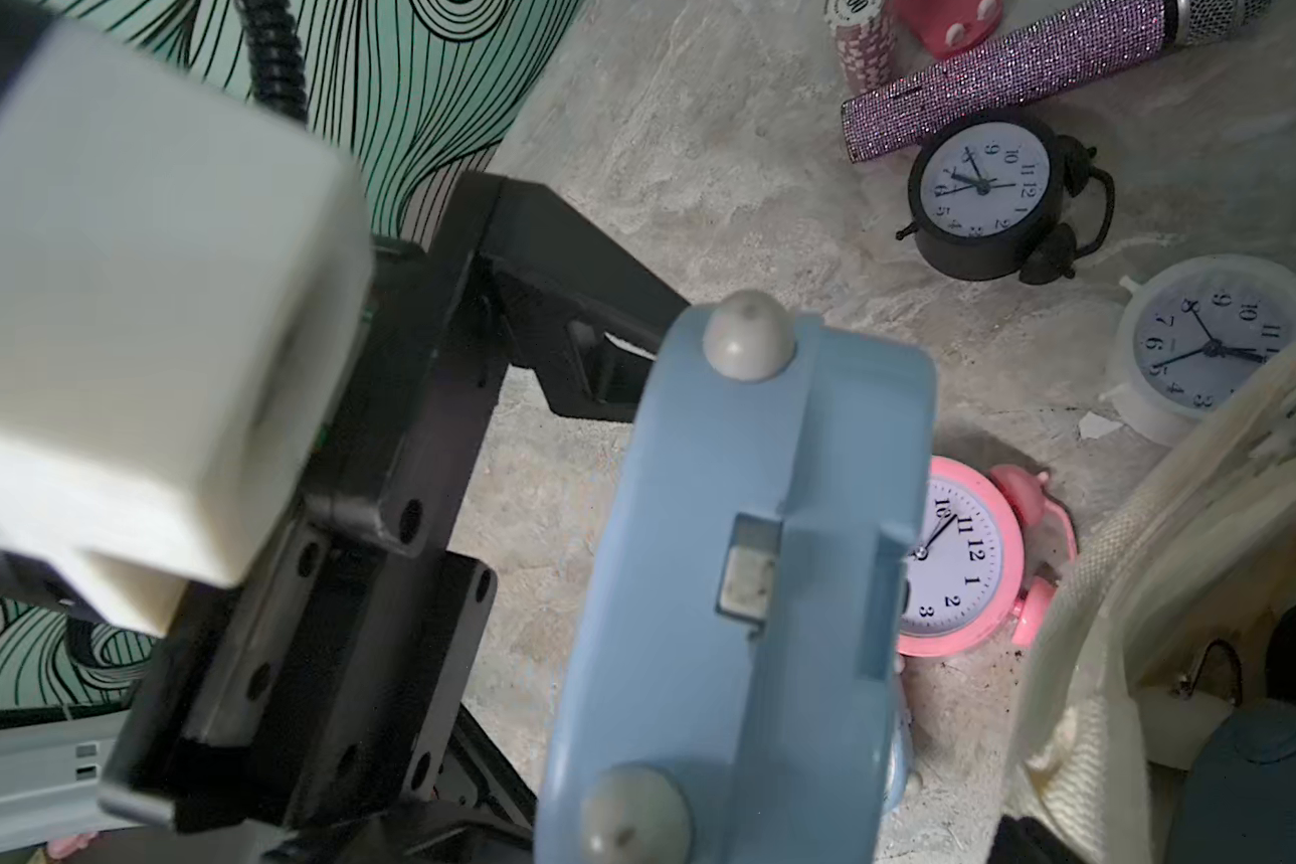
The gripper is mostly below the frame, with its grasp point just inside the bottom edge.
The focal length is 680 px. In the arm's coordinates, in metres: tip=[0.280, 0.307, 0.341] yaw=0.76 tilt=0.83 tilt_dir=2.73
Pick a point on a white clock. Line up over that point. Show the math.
White clock: pixel (1218, 312)
Spot straight below the gripper: (913, 728)
Offset right in the picture ≈ 0.166 m
Offset up in the picture ≈ 0.191 m
Picture right, in the arm's axes = (cos(yaw), sin(yaw)) = (cos(0.76), sin(0.76)) = (0.725, 0.689)
Picture up, in the arm's axes = (-sin(yaw), cos(yaw)) = (-0.689, 0.725)
Move = offset right × picture right + offset up × picture up = 0.166 × (0.725, 0.689) + 0.191 × (-0.689, 0.725) = (-0.011, 0.253) m
New position = tip + move = (0.280, 0.307) + (-0.011, 0.253) = (0.269, 0.560) m
Length of the move = √((-0.011)² + 0.253²) = 0.253 m
Already lined up (within 0.02 m)? 0.253 ≥ 0.02, so no
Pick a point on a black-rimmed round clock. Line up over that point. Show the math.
Black-rimmed round clock: pixel (996, 178)
Spot straight below the gripper: (913, 728)
Offset right in the picture ≈ 0.077 m
Offset up in the picture ≈ 0.291 m
Picture right, in the arm's axes = (cos(yaw), sin(yaw)) = (cos(0.76), sin(0.76)) = (0.725, 0.689)
Picture up, in the arm's axes = (-sin(yaw), cos(yaw)) = (-0.689, 0.725)
Move = offset right × picture right + offset up × picture up = 0.077 × (0.725, 0.689) + 0.291 × (-0.689, 0.725) = (-0.145, 0.264) m
New position = tip + move = (0.280, 0.307) + (-0.145, 0.264) = (0.135, 0.571) m
Length of the move = √((-0.145)² + 0.264²) = 0.301 m
Already lined up (within 0.02 m)? 0.301 ≥ 0.02, so no
